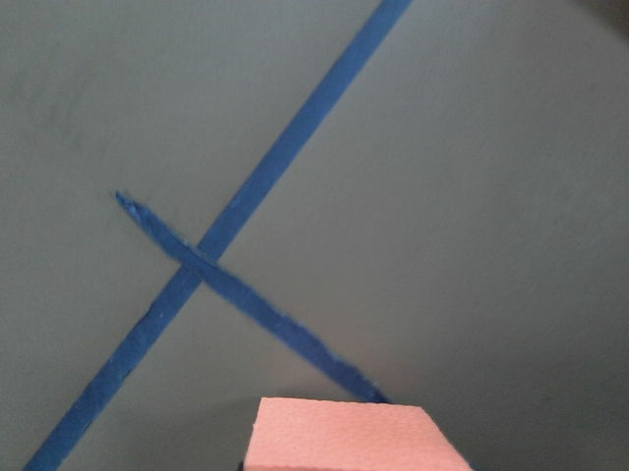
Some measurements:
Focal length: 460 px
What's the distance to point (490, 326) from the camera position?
Looks like 18.3 centimeters.
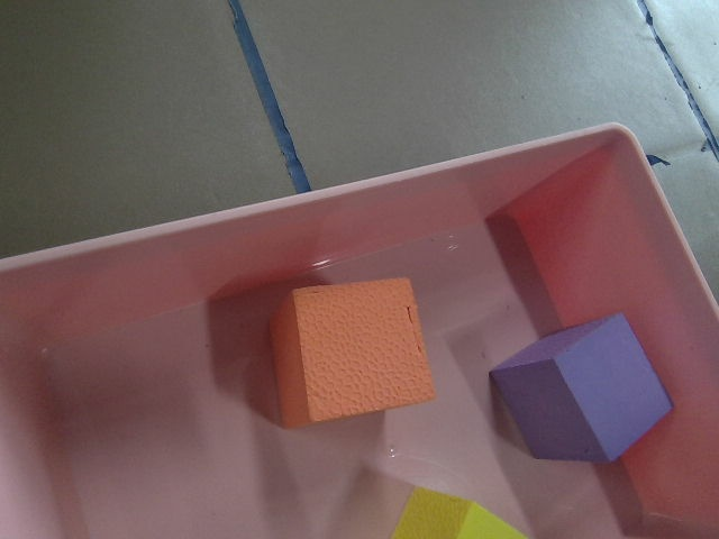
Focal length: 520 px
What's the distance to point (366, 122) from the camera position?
Looks like 35.6 centimeters.
